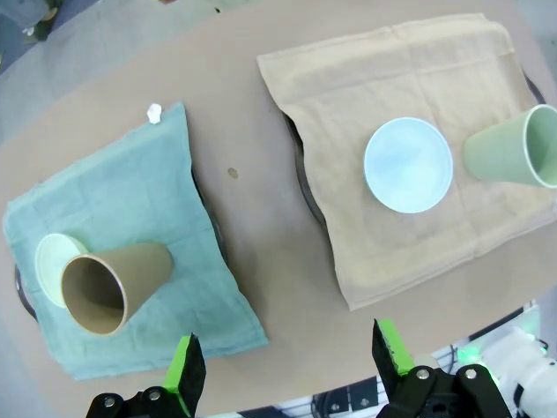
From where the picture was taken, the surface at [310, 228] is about 42.8 centimetres away.
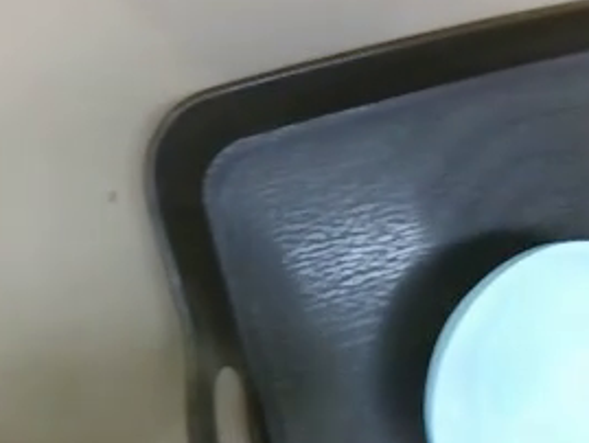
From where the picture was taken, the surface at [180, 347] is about 30.8 centimetres away.
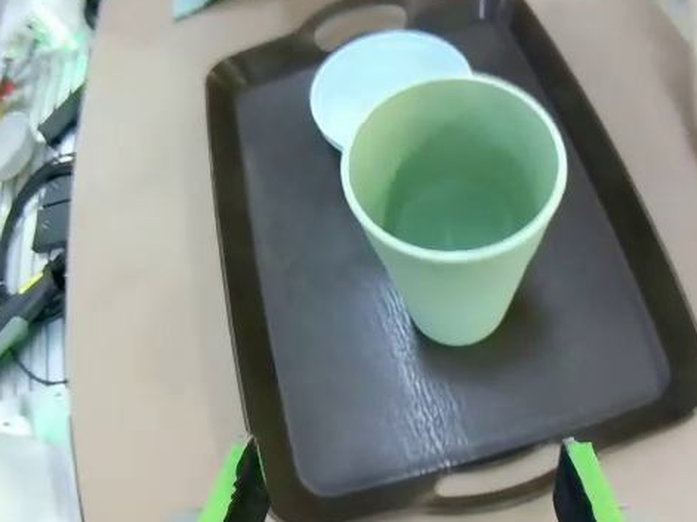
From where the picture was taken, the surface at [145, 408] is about 36.5 centimetres away.
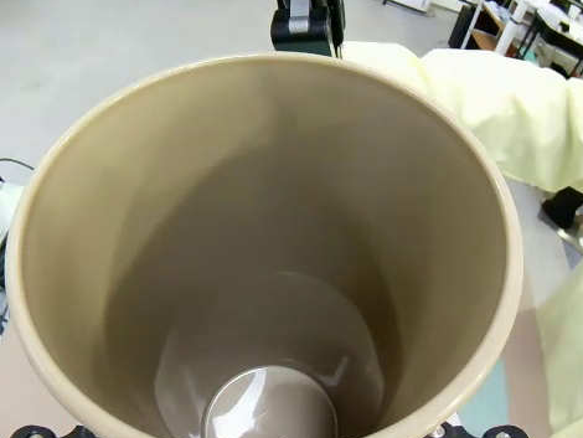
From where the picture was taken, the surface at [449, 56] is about 38.9 centimetres away.
